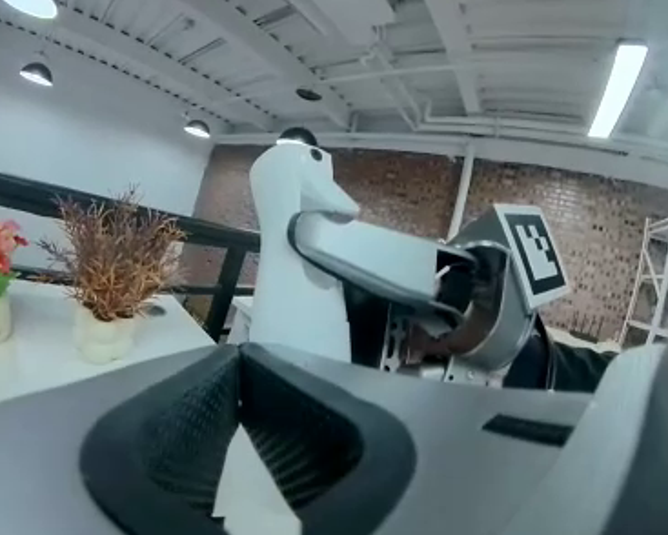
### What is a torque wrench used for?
Tightening bolts to a set torque

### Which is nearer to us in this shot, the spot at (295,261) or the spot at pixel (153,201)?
spot at (295,261)

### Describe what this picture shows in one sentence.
A wide-angle view of a room with a white and black robot arm carrying a square black-and-white marker, a white table with potted plants on the left, and a brick wall behind.

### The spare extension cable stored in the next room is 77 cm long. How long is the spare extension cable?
77 cm

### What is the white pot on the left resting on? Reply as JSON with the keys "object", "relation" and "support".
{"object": "white pot", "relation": "on", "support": "white table"}

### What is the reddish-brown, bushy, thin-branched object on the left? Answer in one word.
Plant

